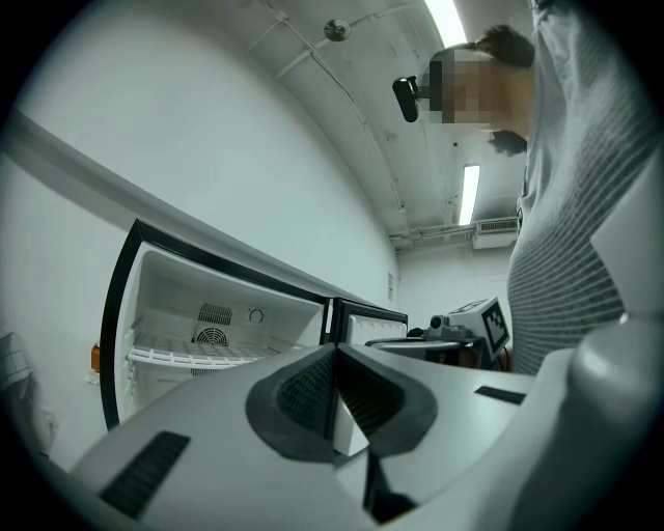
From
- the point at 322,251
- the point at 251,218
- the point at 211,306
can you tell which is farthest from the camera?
the point at 322,251

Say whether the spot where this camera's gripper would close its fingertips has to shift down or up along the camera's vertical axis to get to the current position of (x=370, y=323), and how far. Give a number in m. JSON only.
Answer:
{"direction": "down", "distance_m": 0.120}

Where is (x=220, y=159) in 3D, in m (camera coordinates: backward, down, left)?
(-0.672, -0.604, 0.637)

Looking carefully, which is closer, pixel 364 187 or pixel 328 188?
pixel 328 188

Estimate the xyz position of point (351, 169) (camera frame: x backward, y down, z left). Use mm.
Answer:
(-2036, -1383, -258)

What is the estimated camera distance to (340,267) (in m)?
1.606

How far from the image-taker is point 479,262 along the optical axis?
2.765 m

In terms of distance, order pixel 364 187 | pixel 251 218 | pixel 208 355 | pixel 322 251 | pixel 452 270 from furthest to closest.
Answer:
pixel 452 270 → pixel 364 187 → pixel 322 251 → pixel 251 218 → pixel 208 355

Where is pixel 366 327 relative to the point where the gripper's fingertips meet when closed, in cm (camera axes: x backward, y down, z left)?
(-31.9, 12.4, -8.9)

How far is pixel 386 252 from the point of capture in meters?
3.003

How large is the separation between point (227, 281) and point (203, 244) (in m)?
0.708

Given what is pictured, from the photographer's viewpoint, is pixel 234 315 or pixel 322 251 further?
pixel 322 251

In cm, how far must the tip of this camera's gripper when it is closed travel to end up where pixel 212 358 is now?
31.9

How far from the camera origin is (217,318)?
1.165ft

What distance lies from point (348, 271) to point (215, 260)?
1.556 meters

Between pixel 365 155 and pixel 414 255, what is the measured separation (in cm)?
271.7

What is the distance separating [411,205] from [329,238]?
2114 millimetres

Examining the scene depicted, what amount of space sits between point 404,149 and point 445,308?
3.087 m

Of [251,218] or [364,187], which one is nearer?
[251,218]

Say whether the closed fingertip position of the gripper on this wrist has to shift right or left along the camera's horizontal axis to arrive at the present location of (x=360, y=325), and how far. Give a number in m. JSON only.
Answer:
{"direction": "right", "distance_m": 0.067}

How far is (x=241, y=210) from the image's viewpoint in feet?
2.605

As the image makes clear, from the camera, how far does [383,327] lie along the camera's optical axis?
1.629 feet

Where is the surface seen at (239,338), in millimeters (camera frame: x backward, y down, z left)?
(-393, 213, 274)

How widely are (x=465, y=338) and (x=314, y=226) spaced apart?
1.288 metres

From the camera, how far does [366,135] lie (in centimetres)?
142.9

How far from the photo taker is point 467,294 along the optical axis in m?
2.719

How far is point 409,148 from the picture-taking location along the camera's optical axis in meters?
1.743
